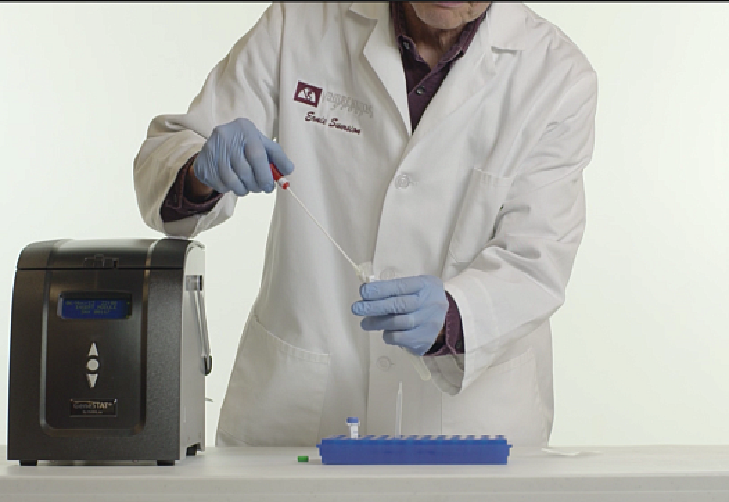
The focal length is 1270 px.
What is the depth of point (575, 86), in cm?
177.3
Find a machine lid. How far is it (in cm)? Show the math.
Pixel: (106, 254)
Opposite edges: (20, 255), (203, 247)
Size in pixels = √((203 − 20)² + (255 − 247)²) = 183 px
Actual size ≈ 20.8 cm
Distance = focal length × actual size / size in pixels = 1270 × 20.8 / 183 = 144.3 cm
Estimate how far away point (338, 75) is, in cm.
181.1
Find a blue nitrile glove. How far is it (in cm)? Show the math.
Pixel: (240, 160)
Opposite edges: (196, 158), (293, 164)
Size in pixels = √((293 − 196)² + (164 − 158)²) = 97 px
Actual size ≈ 11.8 cm
Distance = focal length × actual size / size in pixels = 1270 × 11.8 / 97 = 154.5 cm
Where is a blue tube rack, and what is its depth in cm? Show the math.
Pixel: (413, 449)
Opposite edges: (319, 449), (510, 447)
Size in pixels = √((510 − 319)² + (449 − 447)²) = 191 px
Actual size ≈ 20.7 cm
Distance = focal length × actual size / size in pixels = 1270 × 20.7 / 191 = 137.6 cm
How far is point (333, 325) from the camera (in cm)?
175.0
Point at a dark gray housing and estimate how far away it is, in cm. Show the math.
Pixel: (107, 350)
Opposite edges: (88, 458), (129, 239)
Size in pixels = √((129 − 88)² + (458 − 239)²) = 223 px
Actual size ≈ 24.9 cm
Distance = focal length × actual size / size in pixels = 1270 × 24.9 / 223 = 141.8 cm
